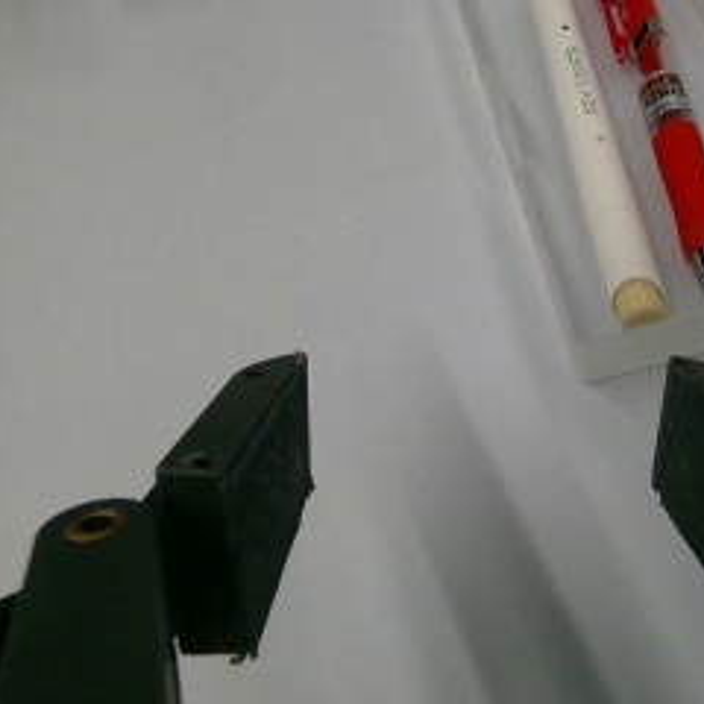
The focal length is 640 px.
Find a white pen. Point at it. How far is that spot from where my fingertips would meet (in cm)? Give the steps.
Where the fingertips would meet: pixel (472, 389), depth ≈ 11.2 cm
White pen: pixel (594, 145), depth ≈ 16.3 cm
Ahead = object depth − fingertip depth = 16.3 − 11.2 = 5.1 cm
Right of the fingertips ≈ 3.5 cm
Down from the fingertips ≈ -5.9 cm
Total distance = √(ahead² + right² + down²) = √(5.1² + 3.5² + (-5.9)²) = 8.5 cm
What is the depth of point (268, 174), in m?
0.213
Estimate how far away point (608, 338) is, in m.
0.134
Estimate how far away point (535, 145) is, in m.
0.186
